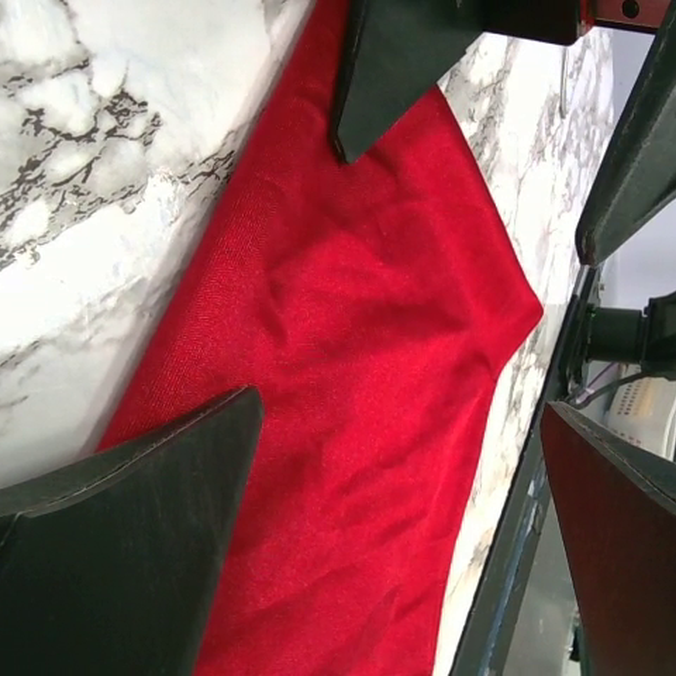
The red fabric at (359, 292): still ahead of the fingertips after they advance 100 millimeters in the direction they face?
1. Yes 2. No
2. No
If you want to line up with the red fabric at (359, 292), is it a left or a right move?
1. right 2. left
2. left
